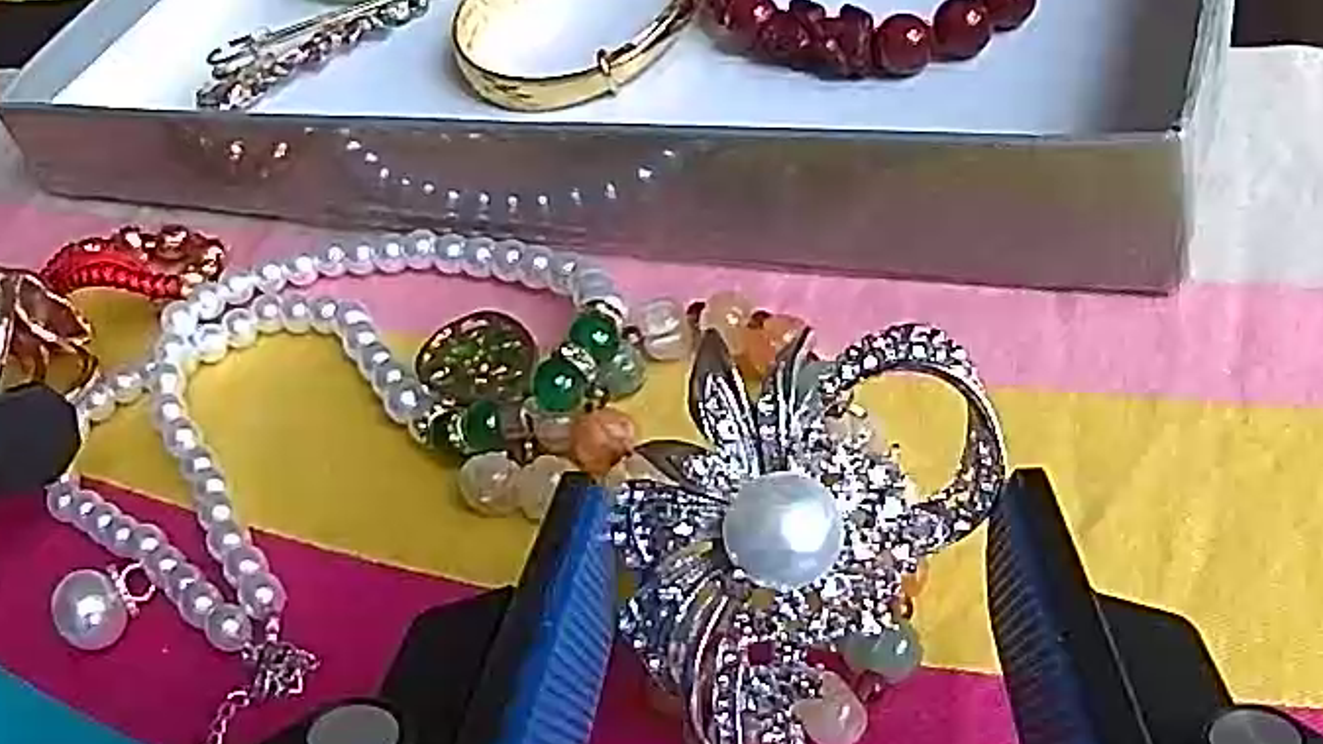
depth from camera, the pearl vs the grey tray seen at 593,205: closer
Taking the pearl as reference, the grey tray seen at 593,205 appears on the left side in the photo.
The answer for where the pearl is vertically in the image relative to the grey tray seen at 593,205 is down.
